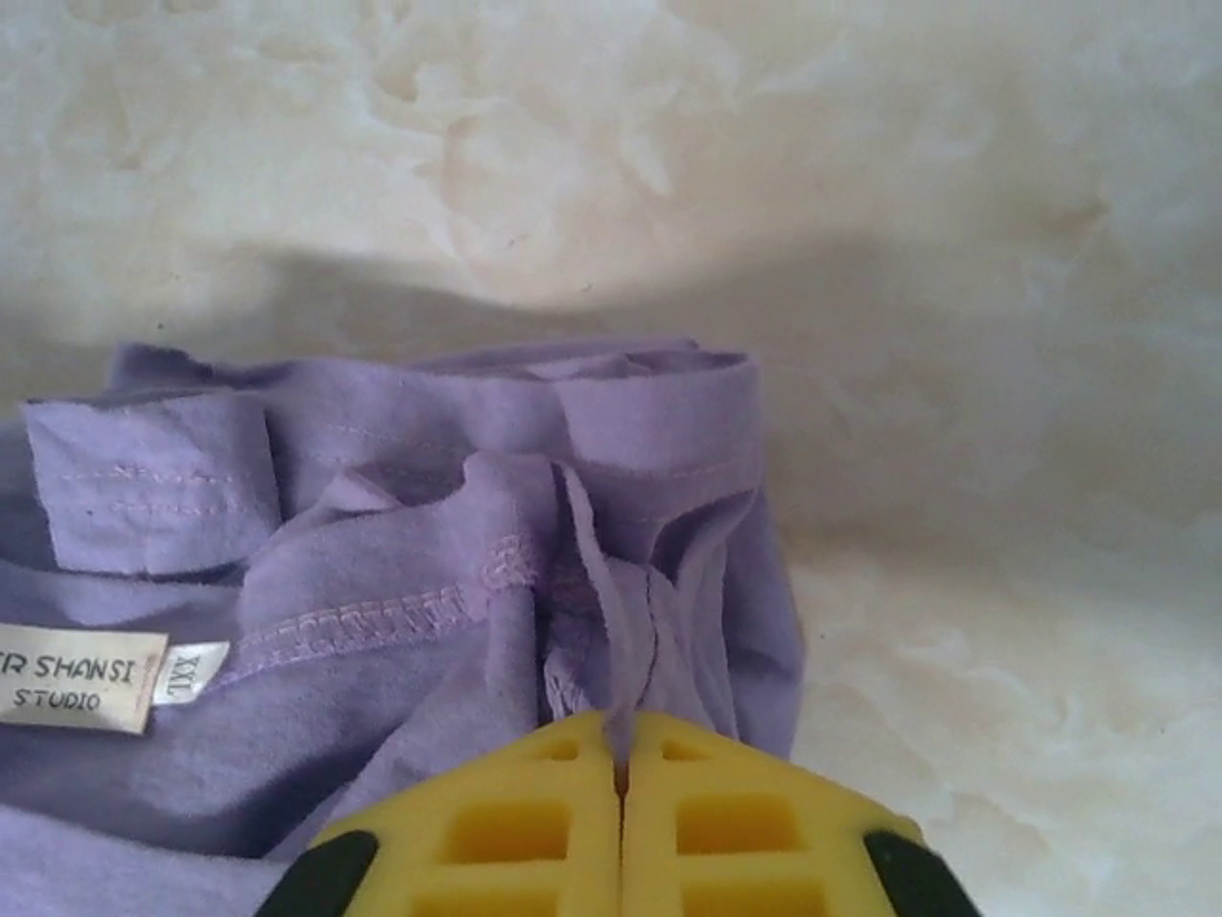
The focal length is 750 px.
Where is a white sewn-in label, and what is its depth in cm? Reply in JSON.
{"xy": [73, 679], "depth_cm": 12.7}
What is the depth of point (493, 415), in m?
0.139
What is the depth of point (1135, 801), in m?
0.140
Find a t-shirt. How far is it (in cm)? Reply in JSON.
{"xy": [447, 554], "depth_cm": 12.7}
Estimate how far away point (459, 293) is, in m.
0.179
